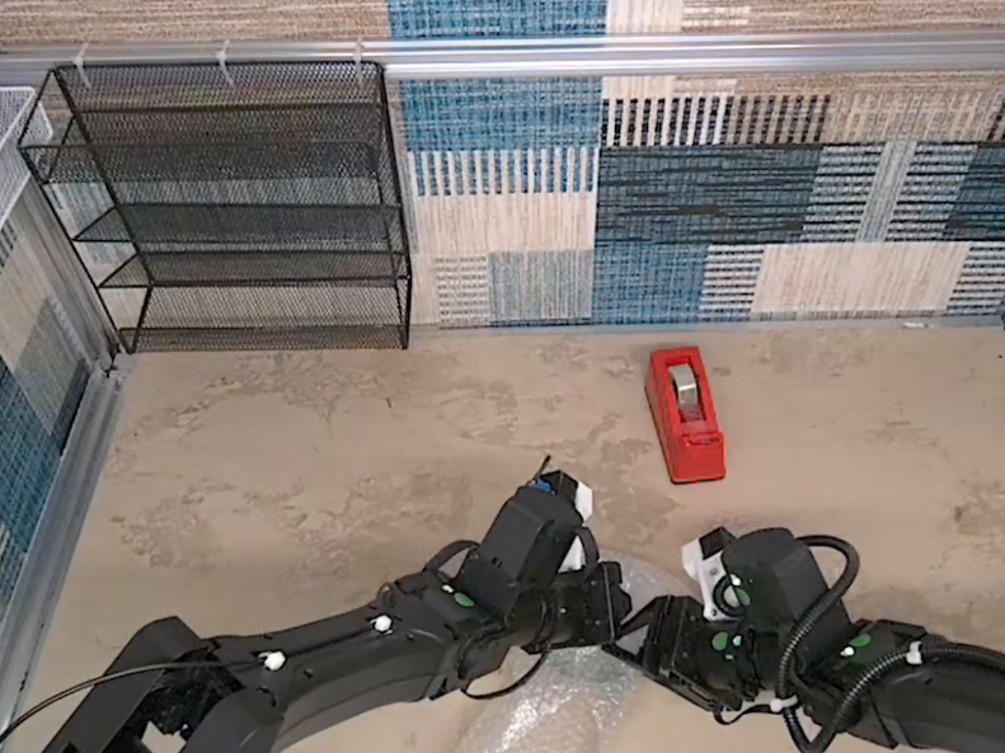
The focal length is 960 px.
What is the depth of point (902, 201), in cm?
113.3
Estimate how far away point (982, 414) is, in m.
1.148
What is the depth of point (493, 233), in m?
1.156
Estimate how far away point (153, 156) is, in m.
1.068
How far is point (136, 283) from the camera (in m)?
1.176
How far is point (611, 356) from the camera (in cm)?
120.6
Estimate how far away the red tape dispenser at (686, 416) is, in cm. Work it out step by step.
Endpoints: (668, 346), (704, 485)
Actual size ≈ 16.2 cm
Apparent size = √((704 - 668)² + (485 - 346)²) = 144 px
Distance = focal length · actual size / apparent size = 960 · 16.2 / 144 = 108.0 cm
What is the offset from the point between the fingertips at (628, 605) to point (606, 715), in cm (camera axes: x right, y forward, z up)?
-2.3, -4.0, -9.0
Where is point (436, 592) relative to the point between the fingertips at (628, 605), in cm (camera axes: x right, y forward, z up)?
-15.7, -21.1, 4.8
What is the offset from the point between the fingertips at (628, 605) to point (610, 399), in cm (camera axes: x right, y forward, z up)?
0.7, 27.2, 19.8
